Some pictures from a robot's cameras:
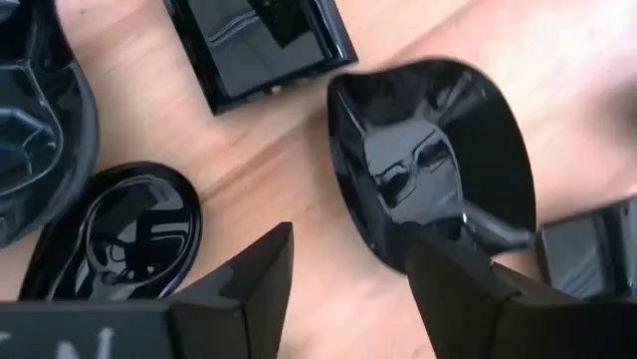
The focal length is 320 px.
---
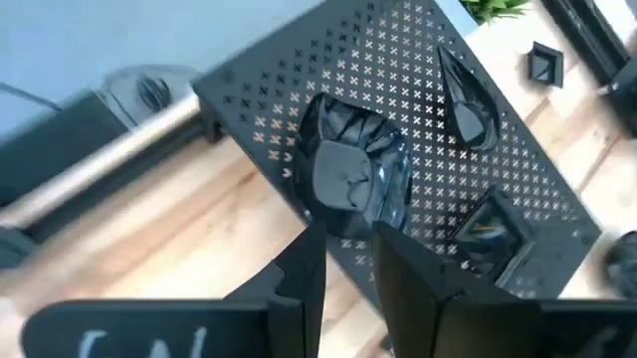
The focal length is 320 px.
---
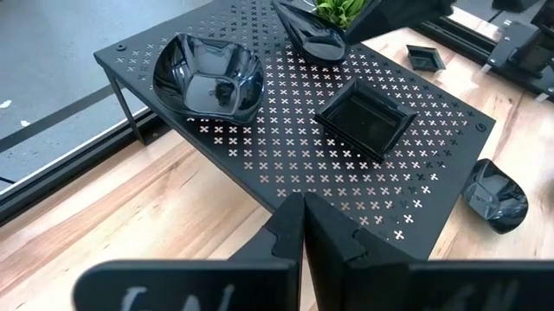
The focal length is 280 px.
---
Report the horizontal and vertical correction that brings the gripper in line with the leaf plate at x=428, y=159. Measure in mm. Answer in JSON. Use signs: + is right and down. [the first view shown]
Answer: {"right_mm": 32, "down_mm": -21}
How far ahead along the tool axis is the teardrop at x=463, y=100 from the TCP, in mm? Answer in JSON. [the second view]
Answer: {"result_mm": 170}
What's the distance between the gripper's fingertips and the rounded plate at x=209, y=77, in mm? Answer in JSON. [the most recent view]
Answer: {"result_mm": 177}
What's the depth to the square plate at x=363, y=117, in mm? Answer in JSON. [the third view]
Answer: {"result_mm": 233}
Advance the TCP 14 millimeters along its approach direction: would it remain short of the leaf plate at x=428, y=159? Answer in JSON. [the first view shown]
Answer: {"result": true}
